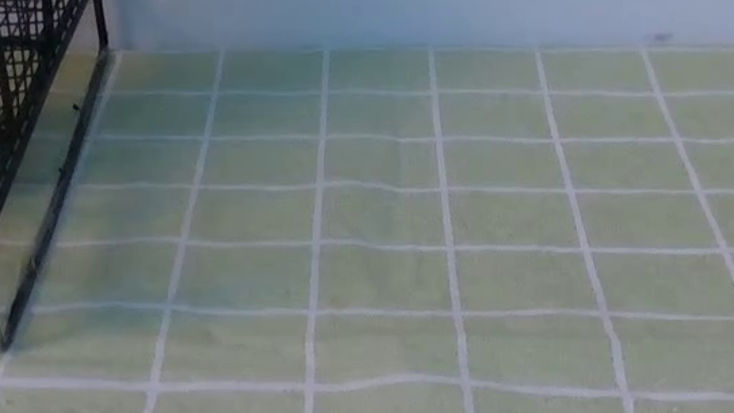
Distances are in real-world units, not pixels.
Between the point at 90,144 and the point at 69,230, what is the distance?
67 millimetres

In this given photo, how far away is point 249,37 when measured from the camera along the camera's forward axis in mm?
581

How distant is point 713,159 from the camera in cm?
49.4

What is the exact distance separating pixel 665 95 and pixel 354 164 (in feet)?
0.48

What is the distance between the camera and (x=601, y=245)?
1.448ft

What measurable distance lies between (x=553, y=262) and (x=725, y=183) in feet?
0.29

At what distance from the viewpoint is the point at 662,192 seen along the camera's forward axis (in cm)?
47.1

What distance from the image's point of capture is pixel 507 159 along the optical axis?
493 mm

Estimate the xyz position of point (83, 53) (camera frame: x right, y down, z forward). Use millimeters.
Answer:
(-133, -72, 575)

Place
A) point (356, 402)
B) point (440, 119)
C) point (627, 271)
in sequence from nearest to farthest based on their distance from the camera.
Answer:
point (356, 402) → point (627, 271) → point (440, 119)

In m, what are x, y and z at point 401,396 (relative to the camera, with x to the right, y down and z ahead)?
(0.010, 0.057, 0.369)

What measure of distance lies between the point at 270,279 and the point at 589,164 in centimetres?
14.5

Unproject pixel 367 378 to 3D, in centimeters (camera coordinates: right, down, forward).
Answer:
(0.0, 5.3, 37.6)

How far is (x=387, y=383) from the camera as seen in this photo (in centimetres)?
37.4

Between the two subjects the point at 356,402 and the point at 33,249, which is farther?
the point at 33,249

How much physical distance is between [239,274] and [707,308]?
0.16m

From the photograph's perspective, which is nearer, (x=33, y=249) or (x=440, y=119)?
(x=33, y=249)

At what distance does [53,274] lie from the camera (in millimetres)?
423

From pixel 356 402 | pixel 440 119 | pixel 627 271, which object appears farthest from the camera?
pixel 440 119

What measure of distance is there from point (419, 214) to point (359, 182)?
0.03m

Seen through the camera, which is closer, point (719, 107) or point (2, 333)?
point (2, 333)

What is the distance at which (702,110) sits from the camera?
52.8cm

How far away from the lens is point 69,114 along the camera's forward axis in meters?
0.53
